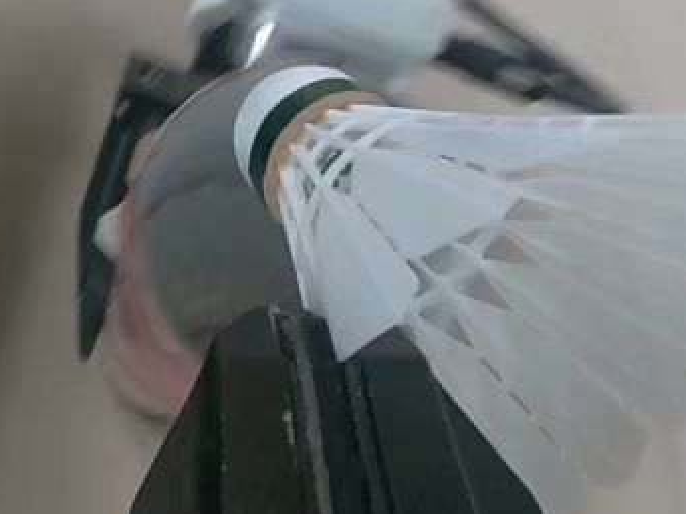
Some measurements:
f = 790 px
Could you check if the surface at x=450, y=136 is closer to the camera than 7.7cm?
no

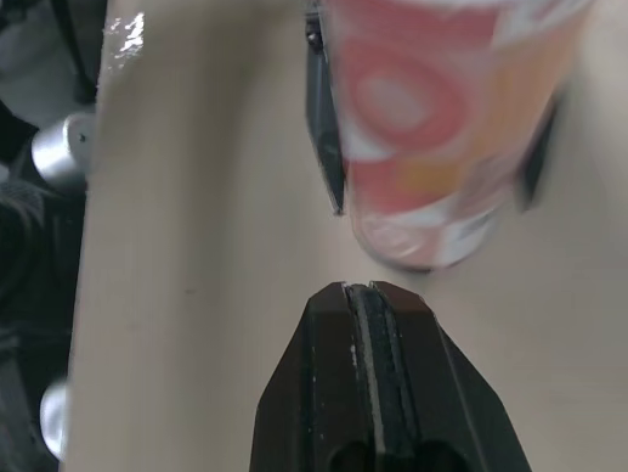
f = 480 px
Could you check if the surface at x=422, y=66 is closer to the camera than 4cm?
no

